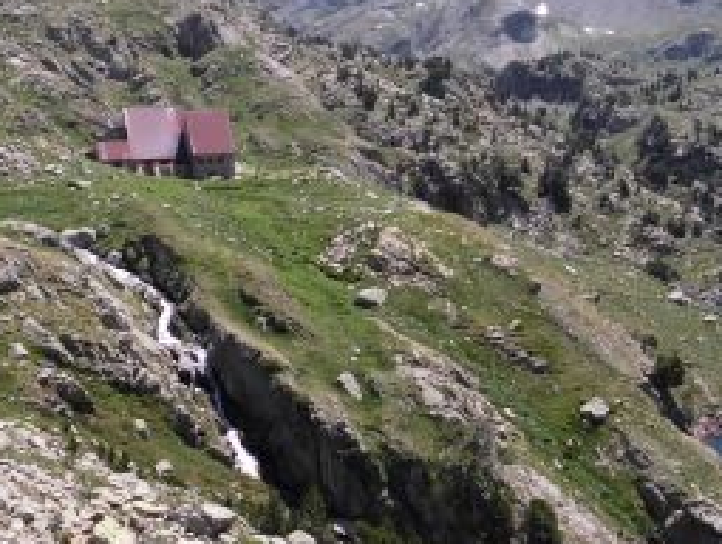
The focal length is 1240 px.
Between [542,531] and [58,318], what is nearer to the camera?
[58,318]

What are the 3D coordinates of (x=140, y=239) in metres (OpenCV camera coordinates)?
(-13.05, -1.93, 73.16)

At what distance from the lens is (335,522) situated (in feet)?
210

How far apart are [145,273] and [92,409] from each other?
19.1 metres

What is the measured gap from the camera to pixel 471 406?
72699 millimetres

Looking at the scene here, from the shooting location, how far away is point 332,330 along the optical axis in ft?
243

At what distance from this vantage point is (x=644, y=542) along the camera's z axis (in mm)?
75064

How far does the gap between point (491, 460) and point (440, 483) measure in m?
4.29

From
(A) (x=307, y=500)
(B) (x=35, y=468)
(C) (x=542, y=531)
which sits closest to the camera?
(B) (x=35, y=468)

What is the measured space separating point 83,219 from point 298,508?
2380 cm

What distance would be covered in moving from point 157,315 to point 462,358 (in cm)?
2101

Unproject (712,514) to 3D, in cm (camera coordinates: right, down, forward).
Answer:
(2149, 1480, 7621)

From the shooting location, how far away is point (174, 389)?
6137 cm

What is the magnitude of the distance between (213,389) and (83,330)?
10.5 m

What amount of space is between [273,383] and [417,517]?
409 inches

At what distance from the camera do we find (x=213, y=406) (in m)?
65.6

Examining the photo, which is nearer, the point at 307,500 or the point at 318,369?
the point at 307,500

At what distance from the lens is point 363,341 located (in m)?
74.2

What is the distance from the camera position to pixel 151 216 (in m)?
76.0

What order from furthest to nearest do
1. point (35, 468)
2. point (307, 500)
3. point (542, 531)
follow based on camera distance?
point (542, 531)
point (307, 500)
point (35, 468)

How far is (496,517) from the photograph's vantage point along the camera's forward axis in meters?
66.7

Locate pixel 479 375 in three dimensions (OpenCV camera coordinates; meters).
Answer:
(7.52, 6.52, 78.45)

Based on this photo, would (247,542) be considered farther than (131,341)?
No
